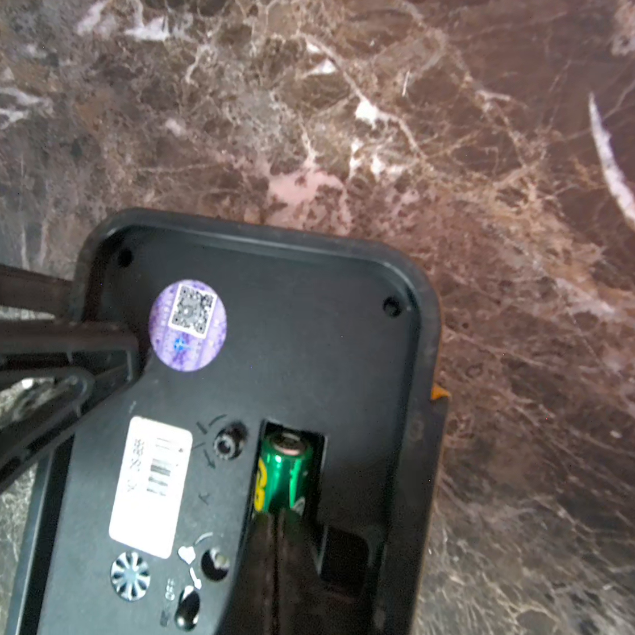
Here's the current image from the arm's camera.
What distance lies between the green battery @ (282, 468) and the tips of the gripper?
0.015 m.
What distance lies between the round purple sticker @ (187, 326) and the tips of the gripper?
0.053 m.
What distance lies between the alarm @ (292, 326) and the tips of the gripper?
0.047 m.
